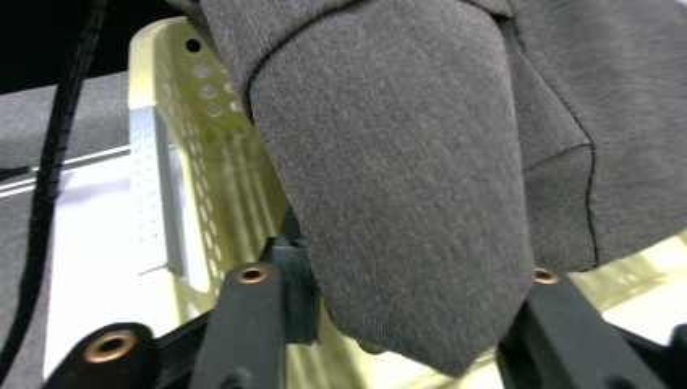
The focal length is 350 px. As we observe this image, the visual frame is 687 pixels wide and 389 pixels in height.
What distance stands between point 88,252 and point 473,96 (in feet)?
0.742

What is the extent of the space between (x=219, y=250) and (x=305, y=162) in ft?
0.473

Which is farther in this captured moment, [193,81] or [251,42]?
[193,81]

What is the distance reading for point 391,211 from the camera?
6.5 cm

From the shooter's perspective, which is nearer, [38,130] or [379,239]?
[379,239]

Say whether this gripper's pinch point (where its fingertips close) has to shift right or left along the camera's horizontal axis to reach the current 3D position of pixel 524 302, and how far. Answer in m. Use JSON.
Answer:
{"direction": "right", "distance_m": 0.026}

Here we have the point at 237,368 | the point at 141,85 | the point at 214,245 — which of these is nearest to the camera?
the point at 237,368

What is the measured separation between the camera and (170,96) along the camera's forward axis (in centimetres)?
18.9

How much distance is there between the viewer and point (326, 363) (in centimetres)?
17.2

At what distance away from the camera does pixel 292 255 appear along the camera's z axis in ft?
0.274

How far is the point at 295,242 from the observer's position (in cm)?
8.8

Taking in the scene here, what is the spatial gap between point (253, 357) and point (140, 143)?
0.126 m

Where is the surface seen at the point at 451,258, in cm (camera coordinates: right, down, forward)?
(1.9, 1.2, 6.3)

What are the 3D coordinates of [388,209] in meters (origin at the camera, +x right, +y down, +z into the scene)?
(0.008, 0.003, 0.065)

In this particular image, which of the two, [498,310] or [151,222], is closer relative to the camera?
[498,310]

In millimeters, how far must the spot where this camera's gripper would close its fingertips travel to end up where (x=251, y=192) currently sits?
132

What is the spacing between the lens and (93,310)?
18.4 centimetres

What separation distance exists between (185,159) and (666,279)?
27.8 centimetres

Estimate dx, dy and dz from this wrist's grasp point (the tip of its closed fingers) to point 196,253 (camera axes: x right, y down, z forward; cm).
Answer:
(-7.4, 2.0, 4.4)

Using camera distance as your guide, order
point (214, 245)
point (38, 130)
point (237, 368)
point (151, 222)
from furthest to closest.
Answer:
point (38, 130), point (214, 245), point (151, 222), point (237, 368)

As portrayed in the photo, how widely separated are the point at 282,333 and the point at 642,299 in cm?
22.8

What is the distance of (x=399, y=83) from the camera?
0.065m

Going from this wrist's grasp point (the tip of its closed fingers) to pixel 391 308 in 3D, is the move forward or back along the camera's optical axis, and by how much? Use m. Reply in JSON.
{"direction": "back", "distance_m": 0.046}

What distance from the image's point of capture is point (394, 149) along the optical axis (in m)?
0.065

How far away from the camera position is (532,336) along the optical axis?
6.2 centimetres

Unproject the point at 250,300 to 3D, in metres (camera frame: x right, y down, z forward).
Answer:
(-0.017, 0.020, 0.066)
